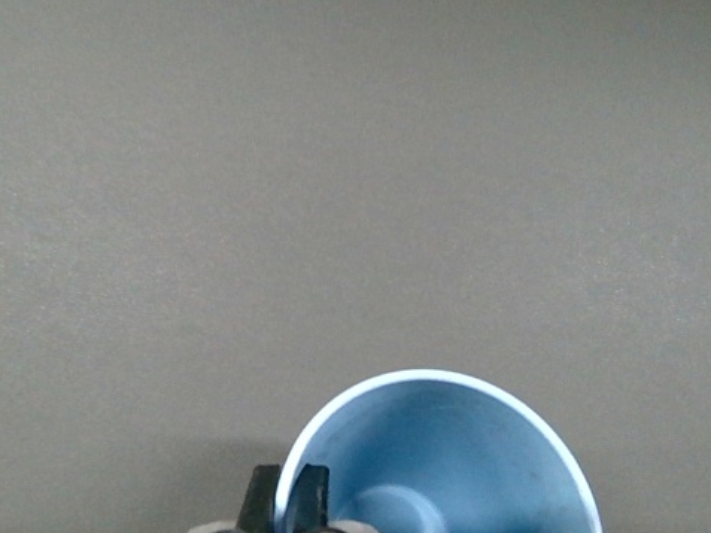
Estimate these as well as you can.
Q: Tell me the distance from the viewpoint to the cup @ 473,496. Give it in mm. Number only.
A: 195
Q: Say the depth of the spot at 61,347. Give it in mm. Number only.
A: 230
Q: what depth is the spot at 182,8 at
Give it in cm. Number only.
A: 26.9
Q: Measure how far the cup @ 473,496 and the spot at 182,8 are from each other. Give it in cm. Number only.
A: 24.2
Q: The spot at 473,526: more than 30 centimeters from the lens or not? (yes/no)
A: no
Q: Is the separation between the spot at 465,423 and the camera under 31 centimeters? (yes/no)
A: yes
